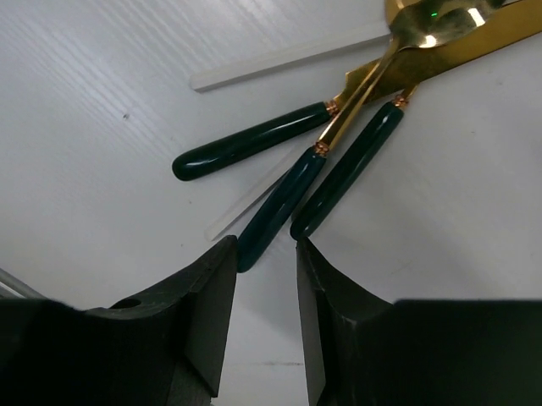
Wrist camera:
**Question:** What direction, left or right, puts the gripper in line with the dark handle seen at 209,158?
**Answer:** Left

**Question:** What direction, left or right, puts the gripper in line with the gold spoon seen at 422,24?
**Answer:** Right

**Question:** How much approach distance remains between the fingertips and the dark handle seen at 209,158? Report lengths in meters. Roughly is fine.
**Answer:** 0.04 meters

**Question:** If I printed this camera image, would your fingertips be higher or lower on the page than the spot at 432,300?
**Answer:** Higher

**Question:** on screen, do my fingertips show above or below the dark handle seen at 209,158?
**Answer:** Below

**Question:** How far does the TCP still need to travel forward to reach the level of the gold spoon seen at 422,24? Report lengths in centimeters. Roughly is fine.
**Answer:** 6 centimeters

